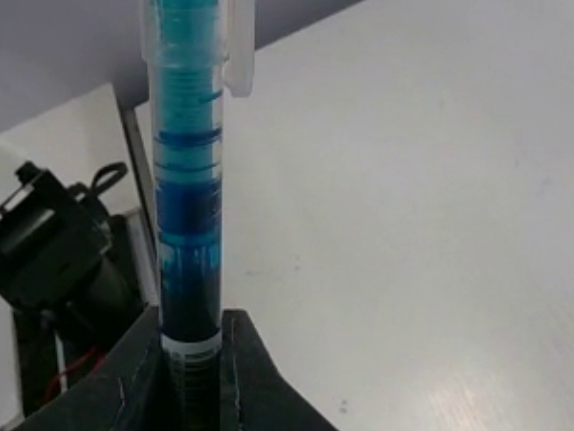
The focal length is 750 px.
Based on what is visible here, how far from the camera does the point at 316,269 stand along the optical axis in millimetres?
545

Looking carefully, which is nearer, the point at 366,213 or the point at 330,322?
the point at 330,322

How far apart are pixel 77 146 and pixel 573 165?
438mm

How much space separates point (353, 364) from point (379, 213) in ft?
0.412

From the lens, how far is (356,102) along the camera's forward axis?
64.8cm

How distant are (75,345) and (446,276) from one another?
10.67 inches

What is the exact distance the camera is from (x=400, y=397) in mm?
464

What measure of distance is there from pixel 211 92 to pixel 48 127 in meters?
0.696

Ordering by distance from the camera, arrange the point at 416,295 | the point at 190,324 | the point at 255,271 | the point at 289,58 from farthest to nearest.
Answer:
the point at 289,58 > the point at 255,271 > the point at 416,295 > the point at 190,324

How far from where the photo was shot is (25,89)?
743 mm

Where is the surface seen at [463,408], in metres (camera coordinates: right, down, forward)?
(0.103, 0.114, 0.448)

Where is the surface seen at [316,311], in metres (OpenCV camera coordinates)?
(0.019, 0.066, 0.522)

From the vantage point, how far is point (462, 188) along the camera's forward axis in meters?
0.555

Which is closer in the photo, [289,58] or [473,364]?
[473,364]

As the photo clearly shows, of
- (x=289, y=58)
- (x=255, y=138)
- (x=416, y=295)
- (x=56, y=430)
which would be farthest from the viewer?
(x=289, y=58)

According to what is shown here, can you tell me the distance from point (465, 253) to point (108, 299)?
0.249 m

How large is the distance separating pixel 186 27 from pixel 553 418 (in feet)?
1.307

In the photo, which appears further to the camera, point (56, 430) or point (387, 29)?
point (387, 29)

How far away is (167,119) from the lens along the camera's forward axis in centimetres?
9.8

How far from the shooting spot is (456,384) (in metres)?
0.460

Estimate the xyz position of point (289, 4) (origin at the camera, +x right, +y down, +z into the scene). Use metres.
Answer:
(0.001, -0.213, 0.769)

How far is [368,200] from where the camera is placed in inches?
22.61

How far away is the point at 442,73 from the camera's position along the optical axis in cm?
63.7
